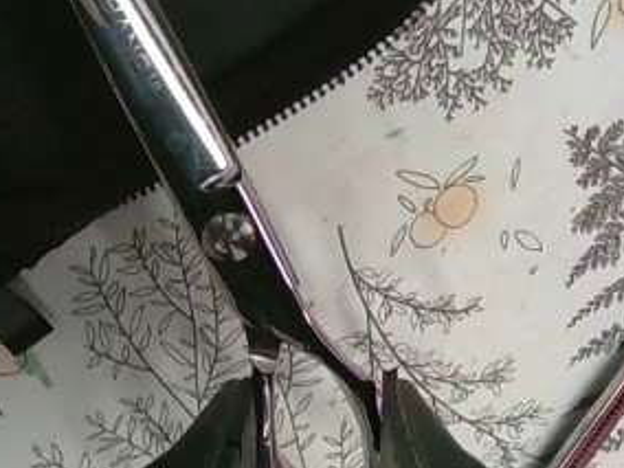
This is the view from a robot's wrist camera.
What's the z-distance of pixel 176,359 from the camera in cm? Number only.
17.6

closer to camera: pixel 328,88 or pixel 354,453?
pixel 328,88

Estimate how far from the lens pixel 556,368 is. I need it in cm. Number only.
21.2

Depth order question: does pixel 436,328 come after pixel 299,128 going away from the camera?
Yes

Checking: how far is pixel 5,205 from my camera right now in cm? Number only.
13.9

